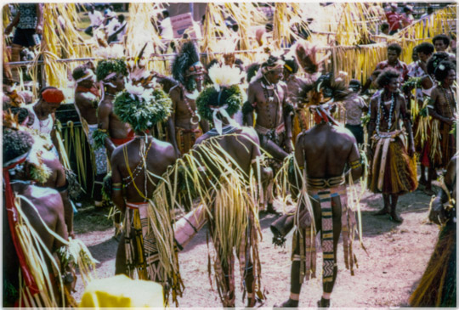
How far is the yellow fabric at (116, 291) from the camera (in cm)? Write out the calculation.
Edges: (83, 291), (163, 291)
Actual span ≈ 23.3 cm
Span in pixels = 163 - 83 = 80 px
Focal length ≈ 560 px
Distance = focal length · actual span / span in pixels = 560 · 23.3 / 80 = 163.1 cm
